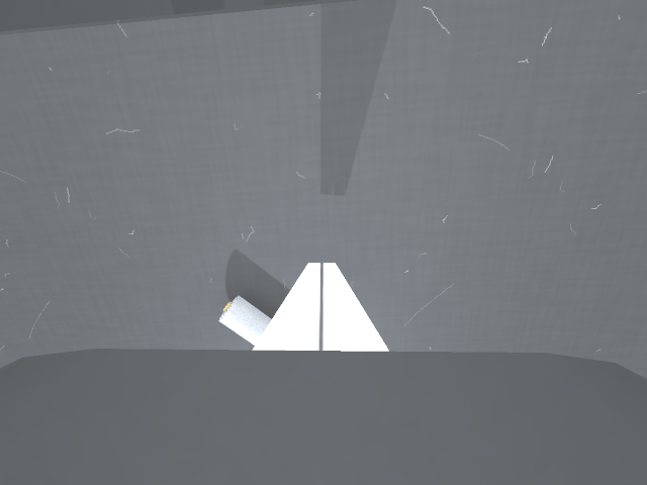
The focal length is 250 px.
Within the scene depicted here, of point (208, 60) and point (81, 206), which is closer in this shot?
point (208, 60)

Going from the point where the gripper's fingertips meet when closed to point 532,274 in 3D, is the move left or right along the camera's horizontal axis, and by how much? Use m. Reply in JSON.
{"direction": "right", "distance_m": 0.098}

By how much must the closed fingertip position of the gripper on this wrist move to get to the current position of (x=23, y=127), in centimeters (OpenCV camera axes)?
(-12.2, -6.3, 0.4)

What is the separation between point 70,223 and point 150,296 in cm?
4.8

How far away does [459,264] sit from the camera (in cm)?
11.8

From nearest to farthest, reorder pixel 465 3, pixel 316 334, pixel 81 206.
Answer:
pixel 316 334, pixel 465 3, pixel 81 206

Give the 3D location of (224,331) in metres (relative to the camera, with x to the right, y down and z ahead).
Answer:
(-0.052, 0.048, 0.134)

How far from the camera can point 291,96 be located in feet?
0.32

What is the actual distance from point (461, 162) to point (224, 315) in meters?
0.12

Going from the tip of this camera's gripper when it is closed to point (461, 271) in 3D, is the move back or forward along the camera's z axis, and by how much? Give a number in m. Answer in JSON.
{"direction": "forward", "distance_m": 0.019}

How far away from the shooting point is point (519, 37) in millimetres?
89

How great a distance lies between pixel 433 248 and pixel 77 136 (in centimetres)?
15.9

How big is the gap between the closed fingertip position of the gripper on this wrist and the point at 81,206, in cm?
11.4

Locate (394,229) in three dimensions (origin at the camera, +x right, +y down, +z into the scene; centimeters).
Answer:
(3.2, -0.6, 11.3)

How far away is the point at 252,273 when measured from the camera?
0.401ft

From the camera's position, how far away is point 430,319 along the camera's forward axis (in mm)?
128

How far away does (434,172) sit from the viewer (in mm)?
104

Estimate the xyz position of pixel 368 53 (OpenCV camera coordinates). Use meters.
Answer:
(0.016, -0.069, 0.091)

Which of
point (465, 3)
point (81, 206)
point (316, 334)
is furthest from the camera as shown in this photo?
point (81, 206)

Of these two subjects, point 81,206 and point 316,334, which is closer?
point 316,334

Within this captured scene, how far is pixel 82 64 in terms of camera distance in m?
0.10

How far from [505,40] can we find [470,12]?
0.053 ft

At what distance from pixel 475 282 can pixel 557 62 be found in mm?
90

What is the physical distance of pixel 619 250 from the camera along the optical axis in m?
0.11

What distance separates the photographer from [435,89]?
0.10 meters

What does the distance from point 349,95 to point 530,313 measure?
13.3cm

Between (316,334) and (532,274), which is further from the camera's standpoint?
(532,274)
